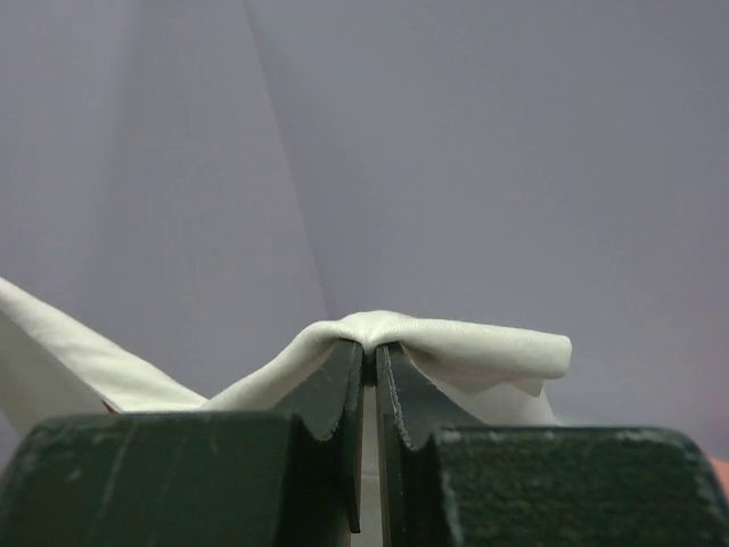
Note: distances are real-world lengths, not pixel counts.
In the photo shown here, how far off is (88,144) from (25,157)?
0.093 m

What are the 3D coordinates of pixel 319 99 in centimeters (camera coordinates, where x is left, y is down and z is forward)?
(10.9, -36.5, 90.2)

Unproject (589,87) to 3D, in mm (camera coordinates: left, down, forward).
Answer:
(-288, -258, 593)

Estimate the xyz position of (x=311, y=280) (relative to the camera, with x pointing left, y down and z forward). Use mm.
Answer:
(166, 1, 1203)

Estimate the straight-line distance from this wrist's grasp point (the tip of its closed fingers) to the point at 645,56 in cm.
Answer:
58.7

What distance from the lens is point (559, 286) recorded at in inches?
30.69

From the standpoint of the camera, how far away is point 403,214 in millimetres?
914

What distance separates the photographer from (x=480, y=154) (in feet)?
2.444

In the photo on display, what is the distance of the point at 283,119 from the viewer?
99.8 centimetres

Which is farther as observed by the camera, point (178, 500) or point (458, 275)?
point (458, 275)

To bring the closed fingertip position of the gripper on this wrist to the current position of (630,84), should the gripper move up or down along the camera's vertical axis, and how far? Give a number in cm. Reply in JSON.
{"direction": "up", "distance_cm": 26.6}

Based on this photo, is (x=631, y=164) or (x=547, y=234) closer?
(x=631, y=164)

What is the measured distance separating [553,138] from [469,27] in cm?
20.3

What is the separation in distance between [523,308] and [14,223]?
866mm

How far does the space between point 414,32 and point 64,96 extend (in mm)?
565

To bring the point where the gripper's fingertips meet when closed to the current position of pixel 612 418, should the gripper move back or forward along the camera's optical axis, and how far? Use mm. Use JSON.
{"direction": "back", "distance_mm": 116}

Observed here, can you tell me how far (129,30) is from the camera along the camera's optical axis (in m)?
0.758

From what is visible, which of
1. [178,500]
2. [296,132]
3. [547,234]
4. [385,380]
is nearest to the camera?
[178,500]

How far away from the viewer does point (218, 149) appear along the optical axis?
926 millimetres

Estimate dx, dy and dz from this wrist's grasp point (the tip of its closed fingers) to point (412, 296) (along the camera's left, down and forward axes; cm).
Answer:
(-9.0, 1.9, 86.9)

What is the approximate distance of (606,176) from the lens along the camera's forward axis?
641 millimetres

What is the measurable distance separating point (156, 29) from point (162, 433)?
0.964 m

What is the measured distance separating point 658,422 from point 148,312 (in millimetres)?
968

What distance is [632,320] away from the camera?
73.0 cm

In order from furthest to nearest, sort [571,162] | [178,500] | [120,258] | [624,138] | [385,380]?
[120,258]
[571,162]
[624,138]
[385,380]
[178,500]

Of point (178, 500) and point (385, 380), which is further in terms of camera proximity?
point (385, 380)

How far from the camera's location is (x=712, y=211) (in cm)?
58.6
